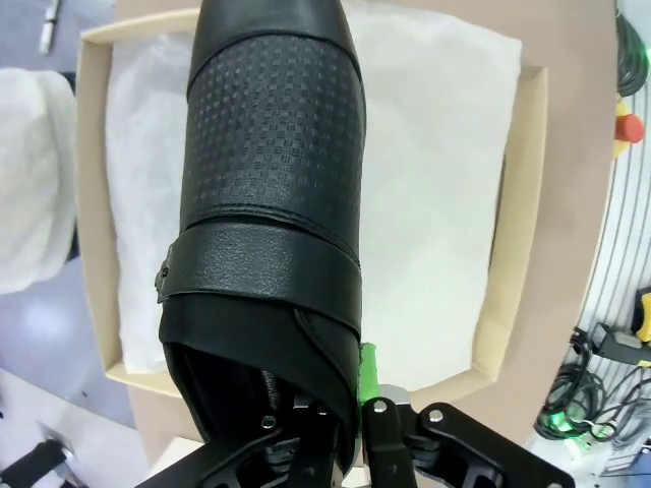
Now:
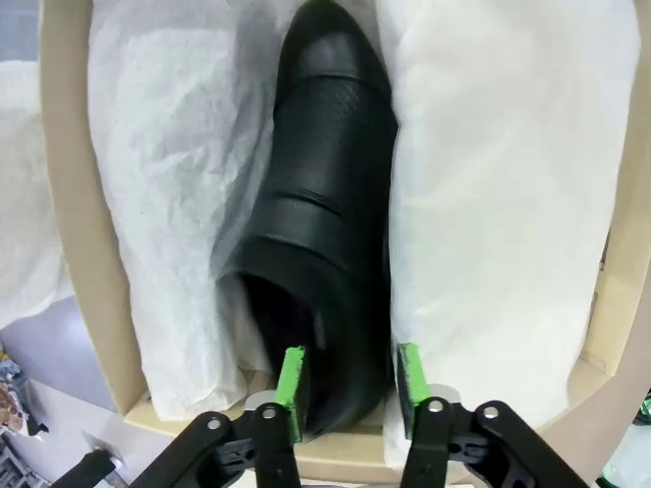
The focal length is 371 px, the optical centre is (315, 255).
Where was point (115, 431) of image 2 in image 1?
[68, 422]
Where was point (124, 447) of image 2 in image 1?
[76, 439]
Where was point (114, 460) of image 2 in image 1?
[65, 451]
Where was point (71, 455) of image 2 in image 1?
[23, 443]
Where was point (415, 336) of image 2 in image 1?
hidden
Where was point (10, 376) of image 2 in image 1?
out of view
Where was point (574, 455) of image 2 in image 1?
hidden
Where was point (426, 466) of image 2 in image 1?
on the gripper
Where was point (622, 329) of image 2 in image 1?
[500, 345]
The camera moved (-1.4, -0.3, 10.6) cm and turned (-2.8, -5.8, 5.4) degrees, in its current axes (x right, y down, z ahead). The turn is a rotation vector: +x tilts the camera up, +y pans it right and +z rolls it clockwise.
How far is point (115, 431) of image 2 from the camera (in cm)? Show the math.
In image 1: (68, 422)
Lens distortion: too large to triangulate
Depth by eye ≈ 206.0 cm
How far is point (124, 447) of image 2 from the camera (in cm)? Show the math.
In image 1: (76, 439)
Lens distortion: too large to triangulate
Depth by eye ≈ 211.2 cm
